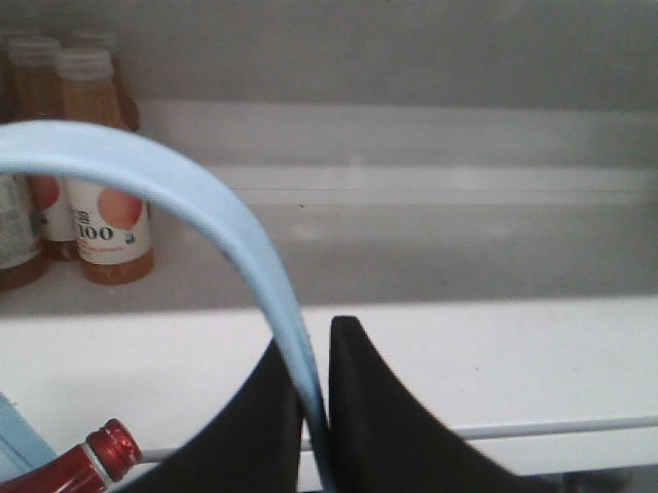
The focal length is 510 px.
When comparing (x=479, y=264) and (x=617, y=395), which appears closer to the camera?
(x=617, y=395)

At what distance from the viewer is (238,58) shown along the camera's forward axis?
0.524 meters

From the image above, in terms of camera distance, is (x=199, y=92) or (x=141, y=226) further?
(x=199, y=92)

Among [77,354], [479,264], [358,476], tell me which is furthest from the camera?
[479,264]

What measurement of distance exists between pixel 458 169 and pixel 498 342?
0.855 feet

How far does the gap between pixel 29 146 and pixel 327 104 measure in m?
0.495

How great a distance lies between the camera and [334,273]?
0.481 metres

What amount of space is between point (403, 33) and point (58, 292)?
1.352 feet

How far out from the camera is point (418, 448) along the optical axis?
0.068 m

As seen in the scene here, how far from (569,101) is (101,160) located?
0.625 meters

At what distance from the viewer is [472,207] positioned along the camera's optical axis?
62.1cm

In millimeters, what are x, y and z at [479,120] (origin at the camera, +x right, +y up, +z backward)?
(194, 120, -588)

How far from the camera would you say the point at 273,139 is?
567mm

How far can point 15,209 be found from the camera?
1.315 ft

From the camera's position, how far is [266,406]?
0.078 m

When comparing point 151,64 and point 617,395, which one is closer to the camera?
point 617,395

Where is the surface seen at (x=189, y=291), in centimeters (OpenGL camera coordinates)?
(-10.6, -5.8, -43.8)

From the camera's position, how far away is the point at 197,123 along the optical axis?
21.57 inches

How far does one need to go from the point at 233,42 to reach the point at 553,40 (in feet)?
1.130

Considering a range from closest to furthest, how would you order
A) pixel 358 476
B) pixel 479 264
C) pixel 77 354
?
pixel 358 476
pixel 77 354
pixel 479 264

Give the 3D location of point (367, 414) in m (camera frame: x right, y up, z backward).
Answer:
(0.008, -0.029, -0.077)

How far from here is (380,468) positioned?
2.48 inches

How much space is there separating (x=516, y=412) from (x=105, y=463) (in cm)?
26.9
